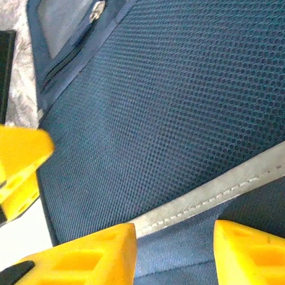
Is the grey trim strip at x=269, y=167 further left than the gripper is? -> No.
